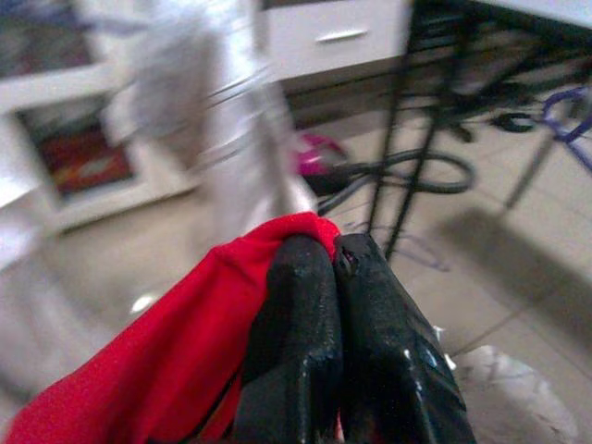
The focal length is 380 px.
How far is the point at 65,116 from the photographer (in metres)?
0.957

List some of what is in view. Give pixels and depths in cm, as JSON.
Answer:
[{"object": "red cloth", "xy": [166, 342], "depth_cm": 9.7}]

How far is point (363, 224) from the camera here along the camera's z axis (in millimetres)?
1206

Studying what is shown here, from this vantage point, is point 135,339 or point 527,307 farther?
point 527,307

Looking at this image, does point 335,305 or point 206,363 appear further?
point 206,363

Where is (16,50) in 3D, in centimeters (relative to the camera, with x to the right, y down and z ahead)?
(-63.3, -39.5, 83.0)

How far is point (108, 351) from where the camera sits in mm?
99

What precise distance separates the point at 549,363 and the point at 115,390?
102.7 centimetres

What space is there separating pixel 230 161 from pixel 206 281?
0.234 metres

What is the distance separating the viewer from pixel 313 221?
8.9 cm

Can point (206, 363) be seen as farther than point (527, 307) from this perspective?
No

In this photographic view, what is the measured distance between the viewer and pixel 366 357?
0.058 metres

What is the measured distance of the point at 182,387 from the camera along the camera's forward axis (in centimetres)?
9.7

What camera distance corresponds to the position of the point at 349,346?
0.203 ft

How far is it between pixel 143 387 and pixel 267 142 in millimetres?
284

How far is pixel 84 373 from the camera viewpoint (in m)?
0.098

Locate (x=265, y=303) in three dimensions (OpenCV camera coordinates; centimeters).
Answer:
(-0.6, 1.4, 6.9)
